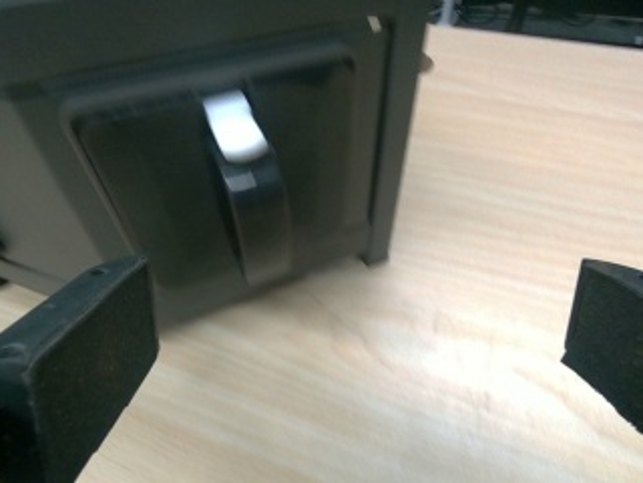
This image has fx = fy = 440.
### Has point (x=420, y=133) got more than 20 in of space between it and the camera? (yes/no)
No

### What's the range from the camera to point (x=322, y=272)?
213 mm

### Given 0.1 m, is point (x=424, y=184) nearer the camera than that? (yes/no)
No

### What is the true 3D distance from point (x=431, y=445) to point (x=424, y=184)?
152 mm

